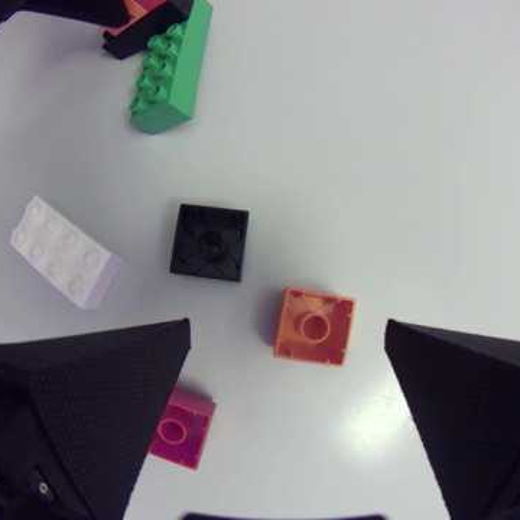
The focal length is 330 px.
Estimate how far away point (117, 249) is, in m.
0.156
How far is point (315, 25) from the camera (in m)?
0.198
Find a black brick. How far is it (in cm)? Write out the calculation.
Pixel: (210, 241)
Opposite edges: (204, 278), (213, 207)
Span in the image = sqrt((213 - 204)^2 + (278 - 207)^2) = 72 px
True span: about 3.2 cm
Distance from the camera = focal length * true span / span in the image = 330 * 3.2 / 72 = 14.7 cm
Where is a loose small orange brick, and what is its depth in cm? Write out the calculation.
Pixel: (317, 325)
Opposite edges: (279, 321), (350, 334)
Span in the image = sqrt((350 - 279)^2 + (334 - 321)^2) = 72 px
True span: about 3.2 cm
Distance from the camera = focal length * true span / span in the image = 330 * 3.2 / 72 = 14.7 cm
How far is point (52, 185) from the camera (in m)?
0.157
